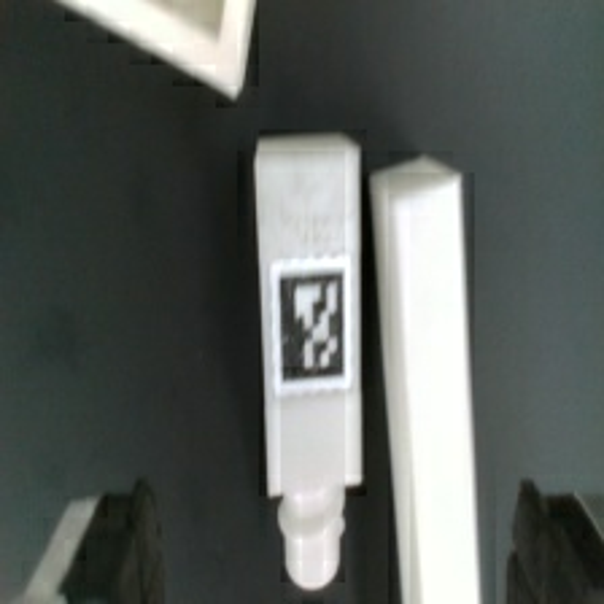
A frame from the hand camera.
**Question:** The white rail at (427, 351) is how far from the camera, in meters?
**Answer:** 0.136m.

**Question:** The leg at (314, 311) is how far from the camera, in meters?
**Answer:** 0.131m.

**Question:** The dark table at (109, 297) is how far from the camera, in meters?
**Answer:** 0.155m.

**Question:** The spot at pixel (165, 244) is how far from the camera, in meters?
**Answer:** 0.154m.

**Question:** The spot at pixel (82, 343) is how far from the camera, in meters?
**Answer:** 0.157m.

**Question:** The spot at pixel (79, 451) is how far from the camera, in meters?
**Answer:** 0.164m.

